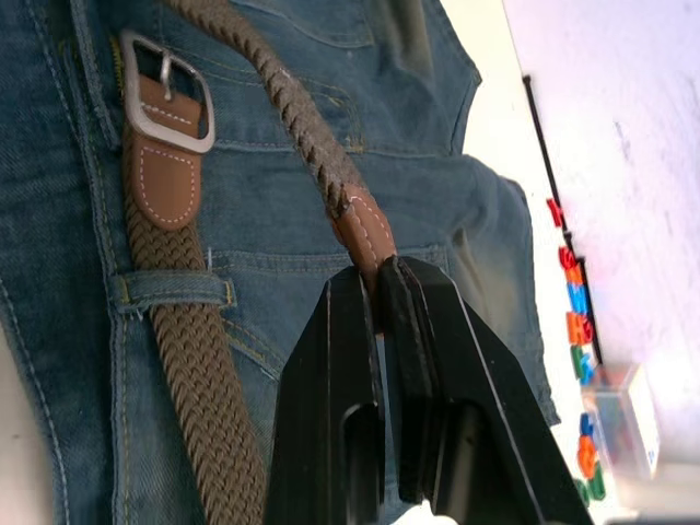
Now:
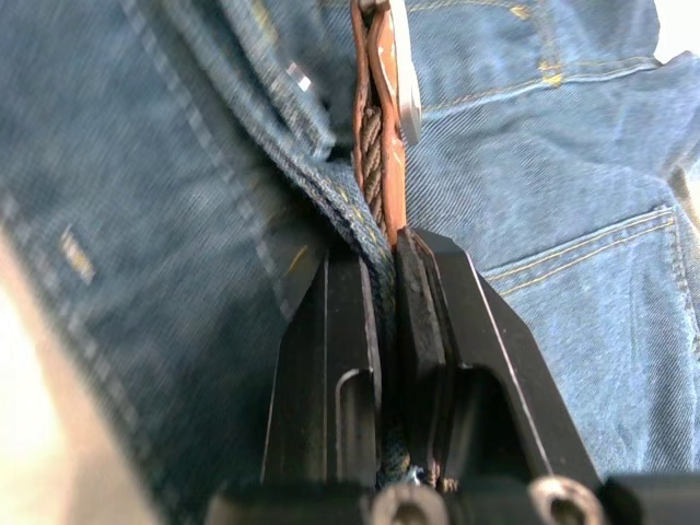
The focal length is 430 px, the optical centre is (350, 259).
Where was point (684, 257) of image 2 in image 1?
hidden
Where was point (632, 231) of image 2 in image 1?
hidden
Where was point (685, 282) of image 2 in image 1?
hidden
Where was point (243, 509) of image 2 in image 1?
on the gripper
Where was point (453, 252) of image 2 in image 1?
on the gripper
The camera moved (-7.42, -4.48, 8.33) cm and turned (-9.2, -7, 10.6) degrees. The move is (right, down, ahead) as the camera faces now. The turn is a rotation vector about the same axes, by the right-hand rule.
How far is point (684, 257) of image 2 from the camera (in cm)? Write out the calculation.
Same point in image 1: hidden, so can't triangulate
Estimated depth ≈ 22.1 cm
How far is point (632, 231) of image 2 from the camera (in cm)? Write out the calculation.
Same point in image 1: hidden, so can't triangulate
Estimated depth ≈ 19.2 cm
